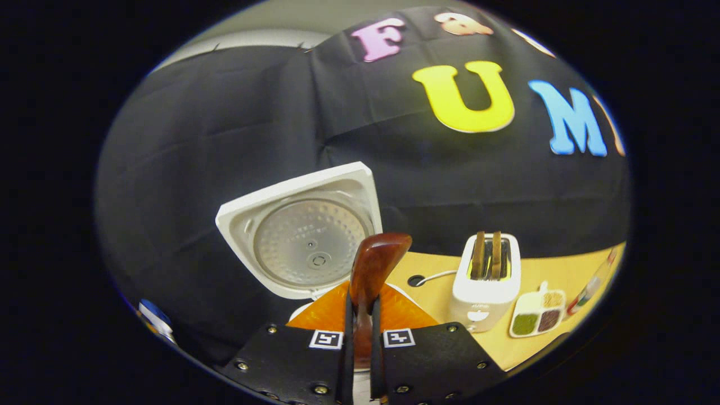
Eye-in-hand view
Q: How far back from the lens is the wooden spoon at (376, 264)? Measure in metres. Tell me briefly.
A: 0.091 metres from the camera.
Q: How far off is the white toaster-like box at (486, 281) from the wooden spoon at (376, 264)? Measure in metres. Answer in a sentence.
A: My estimate is 0.262 metres.
Q: How much more remote from the camera is pixel (466, 300) than pixel (349, 303)? Measure in metres. Tell me briefly.
A: Close to 0.115 metres.
Q: At what distance from the camera does the white toaster-like box at (486, 281) appear? Measure in metres. Tell me briefly.
A: Approximately 0.222 metres.
